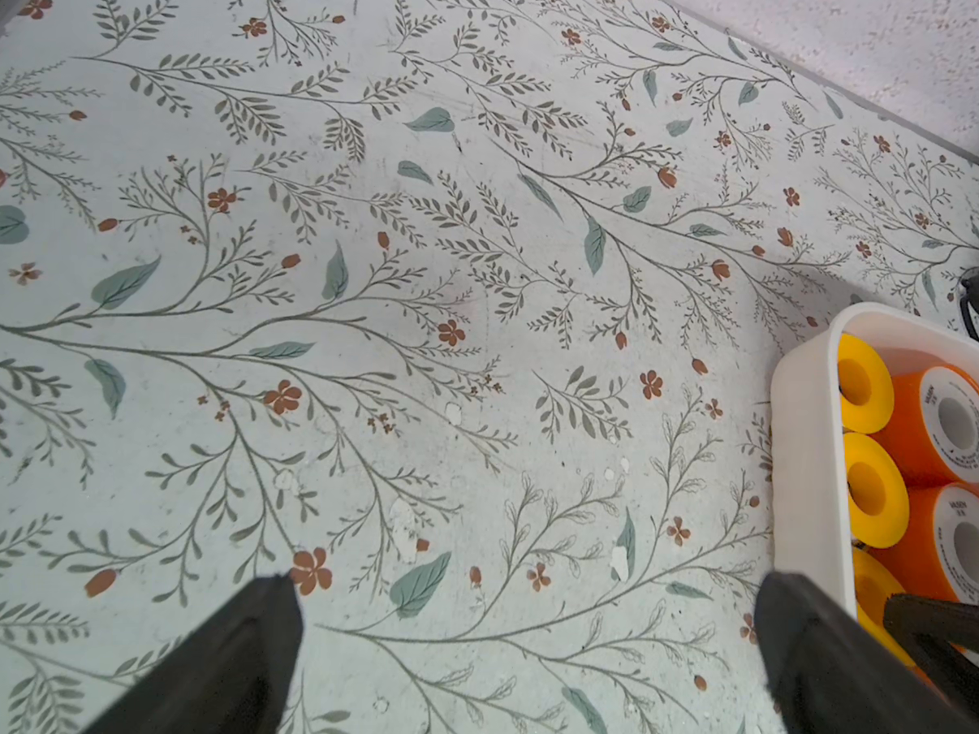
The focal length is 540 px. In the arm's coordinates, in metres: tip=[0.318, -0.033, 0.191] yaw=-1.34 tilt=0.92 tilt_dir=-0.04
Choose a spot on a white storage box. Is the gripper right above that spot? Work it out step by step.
White storage box: pixel (913, 346)
Where the gripper would land: (415, 568)
Gap right in the image ≈ 0.310 m
Gap up in the image ≈ 0.120 m
Image right, in the arm's axes = (cos(yaw), sin(yaw)) = (cos(-1.34), sin(-1.34)) = (0.229, -0.973)
Image up, in the arm's axes = (-sin(yaw), cos(yaw)) = (0.973, 0.229)
Move = gap right · image right + gap up · image up = 0.310 · (0.229, -0.973) + 0.120 · (0.973, 0.229) = (0.188, -0.274) m
New position = tip + move = (0.318, -0.033) + (0.188, -0.274) = (0.506, -0.307) m
Length of the move = √(0.188² + (-0.274)²) = 0.332 m
Lined up (within 0.02 m)? 0.332 ≥ 0.02, so no
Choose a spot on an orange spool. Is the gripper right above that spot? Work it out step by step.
Orange spool: pixel (956, 559)
Where the gripper would land: (415, 568)
Gap right in the image ≈ 0.289 m
Gap up in the image ≈ 0.000 m
Image right, in the arm's axes = (cos(yaw), sin(yaw)) = (cos(-1.34), sin(-1.34)) = (0.229, -0.973)
Image up, in the arm's axes = (-sin(yaw), cos(yaw)) = (0.973, 0.229)
Move = gap right · image right + gap up · image up = 0.289 · (0.229, -0.973) + 0.000 · (0.973, 0.229) = (0.066, -0.281) m
New position = tip + move = (0.318, -0.033) + (0.066, -0.281) = (0.384, -0.314) m
Length of the move = √(0.066² + (-0.281)²) = 0.289 m
Lined up (within 0.02 m)? 0.289 ≥ 0.02, so no
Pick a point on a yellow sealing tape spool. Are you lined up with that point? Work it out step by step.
Yellow sealing tape spool: pixel (864, 376)
Where the gripper would land: (415, 568)
Gap right in the image ≈ 0.259 m
Gap up in the image ≈ 0.096 m
Image right, in the arm's axes = (cos(yaw), sin(yaw)) = (cos(-1.34), sin(-1.34)) = (0.229, -0.973)
Image up, in the arm's axes = (-sin(yaw), cos(yaw)) = (0.973, 0.229)
Move = gap right · image right + gap up · image up = 0.259 · (0.229, -0.973) + 0.096 · (0.973, 0.229) = (0.153, -0.230) m
New position = tip + move = (0.318, -0.033) + (0.153, -0.230) = (0.471, -0.263) m
Length of the move = √(0.153² + (-0.230)²) = 0.276 m
Lined up (within 0.02 m)? 0.276 ≥ 0.02, so no
